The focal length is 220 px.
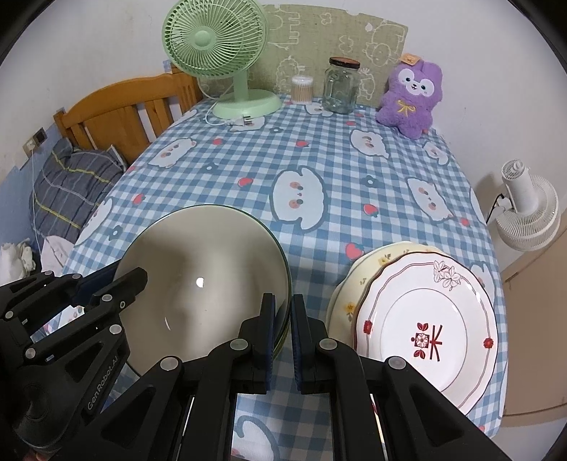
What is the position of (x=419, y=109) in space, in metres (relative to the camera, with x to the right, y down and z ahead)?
(0.307, -0.282, 0.385)

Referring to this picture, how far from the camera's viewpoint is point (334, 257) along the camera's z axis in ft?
0.83

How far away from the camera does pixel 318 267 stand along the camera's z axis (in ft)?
0.80

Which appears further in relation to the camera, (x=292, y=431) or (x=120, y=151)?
(x=120, y=151)

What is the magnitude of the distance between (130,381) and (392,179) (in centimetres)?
46.5

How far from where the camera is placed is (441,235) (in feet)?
0.90

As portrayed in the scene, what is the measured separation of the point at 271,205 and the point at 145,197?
208 millimetres

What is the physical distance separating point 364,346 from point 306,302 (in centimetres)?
8.2

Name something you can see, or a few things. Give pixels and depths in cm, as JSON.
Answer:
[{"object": "stacked plates", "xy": [424, 321], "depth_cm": 17.8}]

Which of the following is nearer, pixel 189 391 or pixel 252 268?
pixel 189 391

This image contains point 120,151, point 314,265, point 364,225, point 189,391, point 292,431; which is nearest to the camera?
point 189,391

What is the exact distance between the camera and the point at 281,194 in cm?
30.8

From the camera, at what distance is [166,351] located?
12.6 cm

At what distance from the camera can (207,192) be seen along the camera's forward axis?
1.023ft

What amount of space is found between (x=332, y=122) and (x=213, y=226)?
0.41 m

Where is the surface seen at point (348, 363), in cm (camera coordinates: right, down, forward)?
(2.2, 4.5, 6.3)

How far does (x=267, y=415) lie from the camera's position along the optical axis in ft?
0.50

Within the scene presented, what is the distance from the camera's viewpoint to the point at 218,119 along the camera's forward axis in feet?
1.51
